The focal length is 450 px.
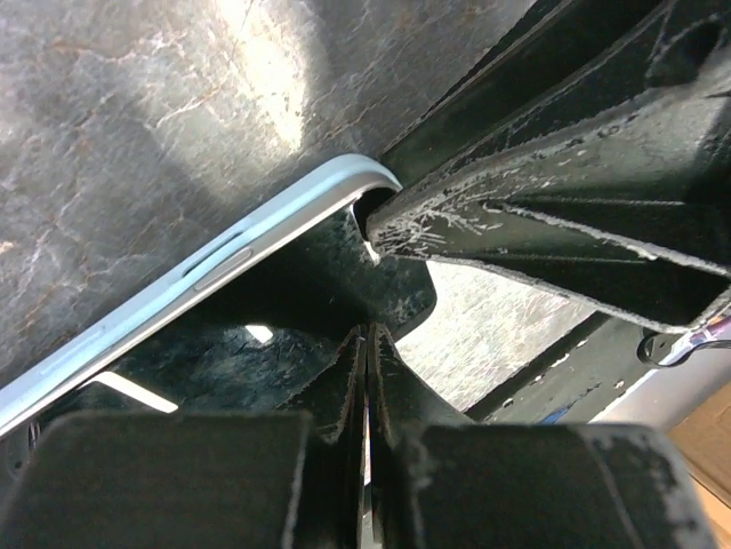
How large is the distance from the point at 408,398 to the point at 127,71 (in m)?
0.088

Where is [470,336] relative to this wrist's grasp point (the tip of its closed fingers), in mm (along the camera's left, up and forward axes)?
(-48, -10, 62)

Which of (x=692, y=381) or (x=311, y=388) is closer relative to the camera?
(x=311, y=388)

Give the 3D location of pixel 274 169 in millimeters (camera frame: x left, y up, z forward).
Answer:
(26, 29, 120)

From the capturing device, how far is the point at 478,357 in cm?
22.5

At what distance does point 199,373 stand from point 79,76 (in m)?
0.082

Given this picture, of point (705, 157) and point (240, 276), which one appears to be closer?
point (705, 157)

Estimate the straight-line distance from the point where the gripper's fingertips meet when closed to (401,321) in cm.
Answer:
1.7

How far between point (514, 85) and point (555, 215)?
34 mm

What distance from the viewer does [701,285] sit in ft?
0.309

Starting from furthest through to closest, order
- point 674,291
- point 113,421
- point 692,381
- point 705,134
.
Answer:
point 692,381, point 674,291, point 705,134, point 113,421

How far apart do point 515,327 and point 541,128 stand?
0.164m

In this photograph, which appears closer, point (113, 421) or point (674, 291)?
point (113, 421)

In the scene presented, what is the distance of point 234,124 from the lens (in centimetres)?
10.9

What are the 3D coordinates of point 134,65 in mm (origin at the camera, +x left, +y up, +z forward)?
(50, 44, 93)

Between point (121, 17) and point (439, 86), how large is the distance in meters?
0.082

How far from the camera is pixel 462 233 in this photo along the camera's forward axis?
110 mm

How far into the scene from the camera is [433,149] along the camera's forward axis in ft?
0.409

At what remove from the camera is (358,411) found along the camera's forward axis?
0.078 metres

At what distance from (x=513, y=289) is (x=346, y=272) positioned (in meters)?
0.104

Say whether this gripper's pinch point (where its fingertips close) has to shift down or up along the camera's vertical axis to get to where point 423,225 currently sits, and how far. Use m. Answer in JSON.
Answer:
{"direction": "up", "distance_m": 0.031}

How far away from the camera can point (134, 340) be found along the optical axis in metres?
0.114

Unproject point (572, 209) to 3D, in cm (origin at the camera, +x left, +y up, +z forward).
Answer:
(-4.2, 1.4, 9.3)

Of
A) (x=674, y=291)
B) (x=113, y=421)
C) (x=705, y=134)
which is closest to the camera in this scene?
(x=113, y=421)

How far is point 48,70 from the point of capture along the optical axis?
87 mm

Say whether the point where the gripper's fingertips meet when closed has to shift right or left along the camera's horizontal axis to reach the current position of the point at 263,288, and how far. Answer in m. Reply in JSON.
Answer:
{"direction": "left", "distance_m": 0.029}

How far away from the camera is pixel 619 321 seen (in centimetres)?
28.2
